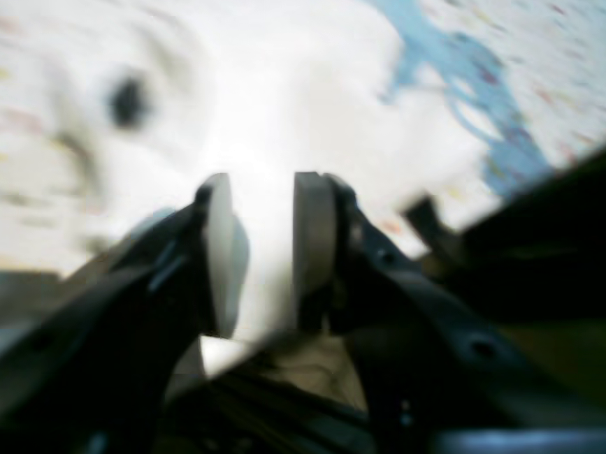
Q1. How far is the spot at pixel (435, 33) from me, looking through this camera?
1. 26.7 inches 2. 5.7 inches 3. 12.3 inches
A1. 3.

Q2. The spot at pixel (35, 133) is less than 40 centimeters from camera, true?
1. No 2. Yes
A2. 2.

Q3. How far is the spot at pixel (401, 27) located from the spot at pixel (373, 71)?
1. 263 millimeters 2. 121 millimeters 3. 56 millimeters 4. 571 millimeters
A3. 3.

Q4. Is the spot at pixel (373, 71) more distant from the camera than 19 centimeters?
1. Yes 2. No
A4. 1.

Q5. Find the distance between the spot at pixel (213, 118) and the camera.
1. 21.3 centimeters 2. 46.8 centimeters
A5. 1.

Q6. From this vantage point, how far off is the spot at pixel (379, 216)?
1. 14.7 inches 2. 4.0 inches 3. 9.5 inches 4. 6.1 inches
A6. 3.

